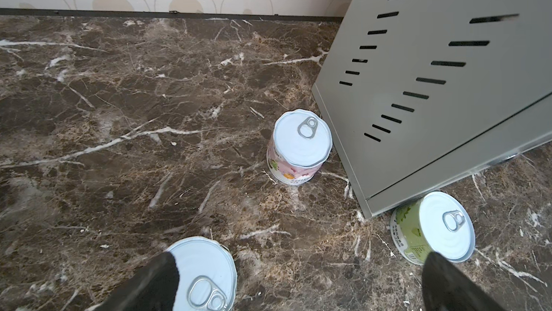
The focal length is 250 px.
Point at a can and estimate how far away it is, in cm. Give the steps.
Pixel: (300, 138)
Endpoints: (286, 183), (311, 112)
Apparent size = sqrt((311 - 286)**2 + (183 - 112)**2) = 75 px
True size ~ 9.3 cm
Depth = focal length * true size / apparent size = 250 * 9.3 / 75 = 31.0 cm
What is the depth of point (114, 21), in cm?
38.3
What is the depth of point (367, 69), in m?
0.282
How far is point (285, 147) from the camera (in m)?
0.290
